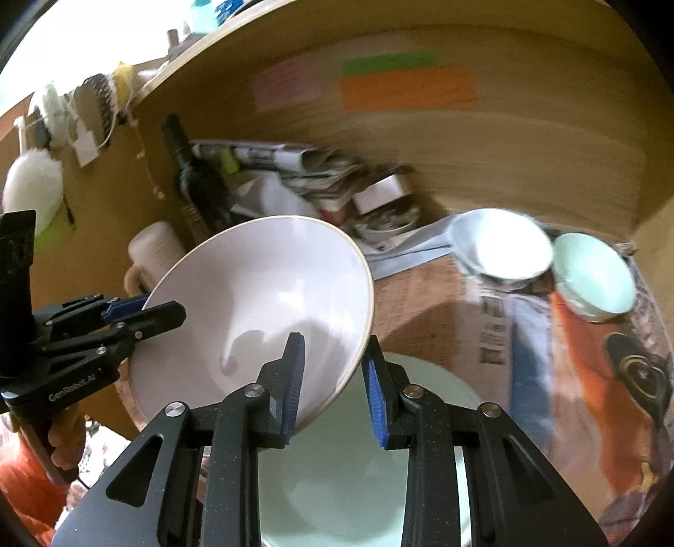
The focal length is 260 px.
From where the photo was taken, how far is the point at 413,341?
9.44 inches

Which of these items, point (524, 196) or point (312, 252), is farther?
point (524, 196)

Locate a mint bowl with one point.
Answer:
(594, 274)

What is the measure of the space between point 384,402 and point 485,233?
0.32 m

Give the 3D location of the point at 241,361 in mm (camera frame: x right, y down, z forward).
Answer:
(-56, 53, 156)

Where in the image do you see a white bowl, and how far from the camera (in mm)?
(501, 244), 293 mm

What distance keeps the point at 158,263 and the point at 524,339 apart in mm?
449

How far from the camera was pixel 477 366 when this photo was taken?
0.20m

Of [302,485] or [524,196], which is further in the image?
[524,196]

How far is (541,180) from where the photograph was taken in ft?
0.82

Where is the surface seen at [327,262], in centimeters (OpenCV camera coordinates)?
(0.0, -1.0, 14.9)

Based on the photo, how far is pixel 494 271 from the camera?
279mm

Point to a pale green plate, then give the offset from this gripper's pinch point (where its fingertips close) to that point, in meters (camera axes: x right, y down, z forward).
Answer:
(362,483), offset (0.024, 0.114, 0.018)

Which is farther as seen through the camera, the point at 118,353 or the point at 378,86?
the point at 378,86

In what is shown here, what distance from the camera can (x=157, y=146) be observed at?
0.31 metres

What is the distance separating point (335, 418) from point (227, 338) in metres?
0.11

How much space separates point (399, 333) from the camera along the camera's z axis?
253 mm

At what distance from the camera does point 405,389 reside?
0.08 meters

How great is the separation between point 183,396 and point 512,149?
430 millimetres

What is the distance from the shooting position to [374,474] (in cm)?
15.1
